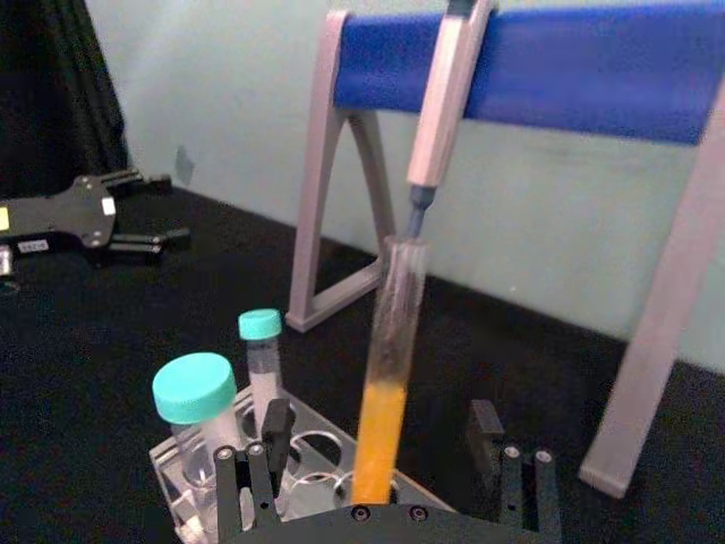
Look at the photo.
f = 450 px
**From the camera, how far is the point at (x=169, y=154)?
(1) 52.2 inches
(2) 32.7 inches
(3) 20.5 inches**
2

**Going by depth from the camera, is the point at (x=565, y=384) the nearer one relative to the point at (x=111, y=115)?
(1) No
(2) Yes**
2

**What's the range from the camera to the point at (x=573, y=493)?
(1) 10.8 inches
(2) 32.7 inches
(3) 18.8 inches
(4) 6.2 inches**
1

